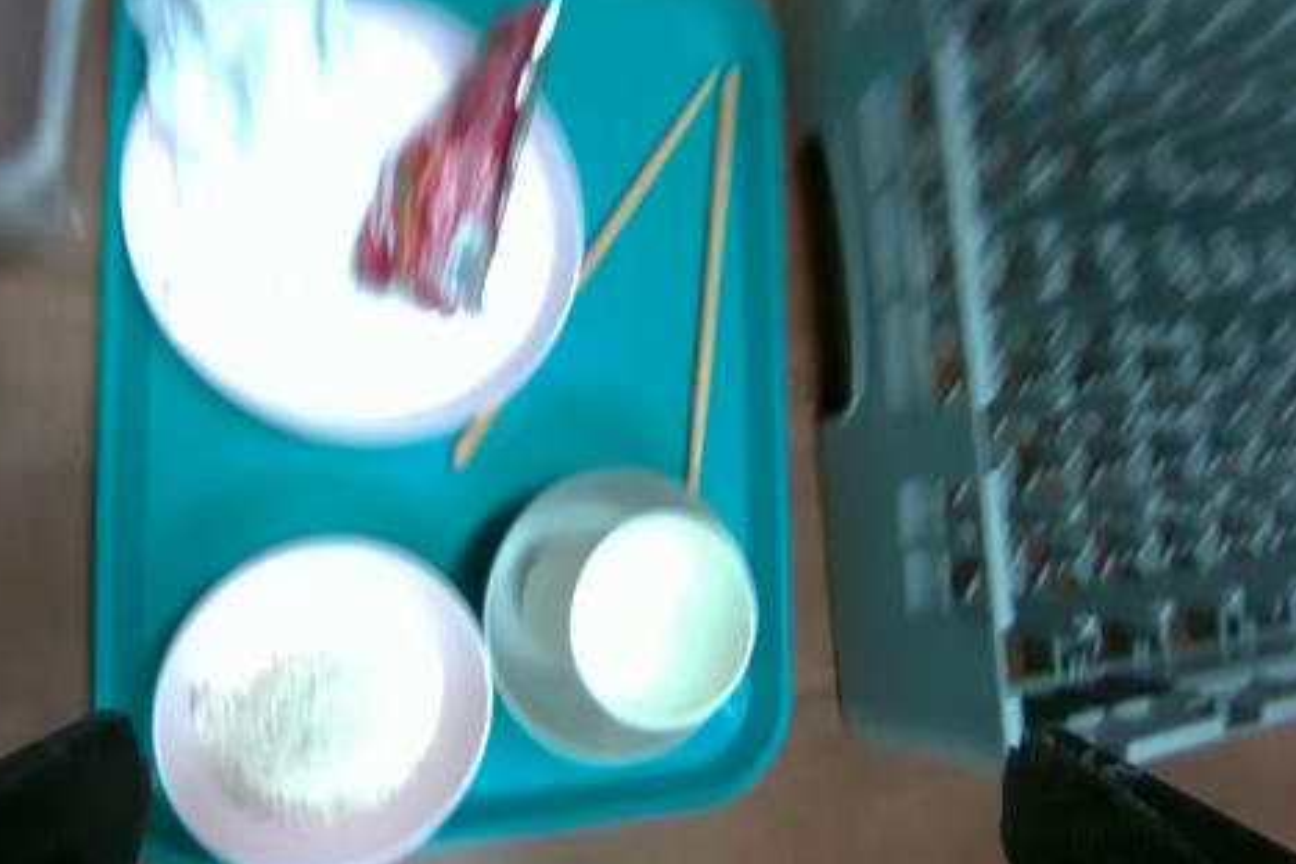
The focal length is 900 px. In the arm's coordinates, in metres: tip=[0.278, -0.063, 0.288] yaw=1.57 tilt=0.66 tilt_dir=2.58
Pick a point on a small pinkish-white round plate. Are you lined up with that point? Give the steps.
Small pinkish-white round plate: at (328, 588)
Where the gripper would land if it went straight down: (300, 587)
Error right in the picture ≈ 0.011 m
Error up in the picture ≈ -0.001 m
Picture right, in the arm's axes = (cos(yaw), sin(yaw)) = (cos(1.57), sin(1.57)) = (0.001, 1.000)
Picture up, in the arm's axes = (-sin(yaw), cos(yaw)) = (-1.000, 0.001)
Move = error right × picture right + error up × picture up = 0.011 × (0.001, 1.000) + (-0.001) × (-1.000, 0.001) = (0.001, 0.011) m
Target = tip + move = (0.278, -0.063) + (0.001, 0.011) = (0.279, -0.052) m
Distance to move = √(0.001² + 0.011²) = 0.011 m
Lined up (within 0.02 m)? 0.011 < 0.02, so yes
